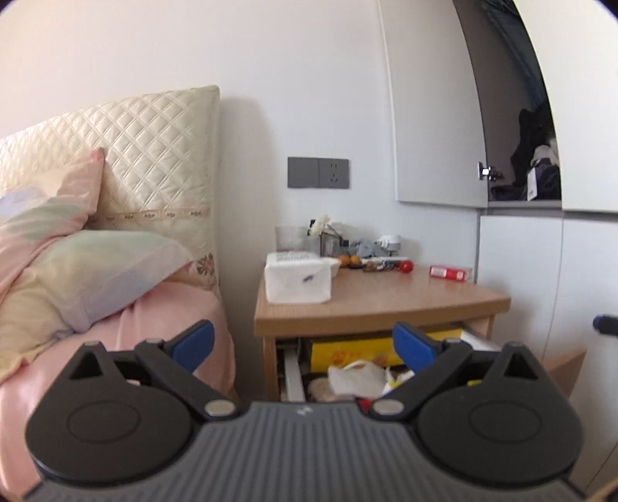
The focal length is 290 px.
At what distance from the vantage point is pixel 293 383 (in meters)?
0.330

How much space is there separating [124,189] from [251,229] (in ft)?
1.186

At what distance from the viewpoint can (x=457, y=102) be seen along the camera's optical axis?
766 millimetres

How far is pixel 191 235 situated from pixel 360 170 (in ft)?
1.632

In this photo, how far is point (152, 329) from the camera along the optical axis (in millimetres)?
334

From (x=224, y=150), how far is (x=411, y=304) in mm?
631

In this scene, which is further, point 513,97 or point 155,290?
point 513,97

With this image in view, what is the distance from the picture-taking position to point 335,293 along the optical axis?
45.1cm

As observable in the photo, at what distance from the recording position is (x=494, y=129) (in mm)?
790

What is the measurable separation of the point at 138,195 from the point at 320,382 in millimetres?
570

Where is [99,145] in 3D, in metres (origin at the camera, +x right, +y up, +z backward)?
(-0.544, 0.293, -0.556)

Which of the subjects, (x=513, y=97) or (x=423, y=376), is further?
(x=513, y=97)

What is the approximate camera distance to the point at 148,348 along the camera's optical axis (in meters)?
0.083

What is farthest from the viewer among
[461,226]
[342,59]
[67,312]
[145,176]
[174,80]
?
[461,226]

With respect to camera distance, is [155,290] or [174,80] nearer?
[155,290]

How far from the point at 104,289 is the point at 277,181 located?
0.550 meters

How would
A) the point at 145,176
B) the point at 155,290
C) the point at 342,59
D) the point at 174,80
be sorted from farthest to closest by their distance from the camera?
1. the point at 342,59
2. the point at 174,80
3. the point at 145,176
4. the point at 155,290

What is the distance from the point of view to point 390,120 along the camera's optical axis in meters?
0.778

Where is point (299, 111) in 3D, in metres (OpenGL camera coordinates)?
(-0.025, 0.419, -0.744)

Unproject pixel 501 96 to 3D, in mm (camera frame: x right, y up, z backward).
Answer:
(738, 611, -771)

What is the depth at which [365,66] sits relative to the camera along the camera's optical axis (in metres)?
0.744

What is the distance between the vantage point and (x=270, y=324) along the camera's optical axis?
0.337 metres

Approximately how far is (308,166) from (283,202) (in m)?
0.124
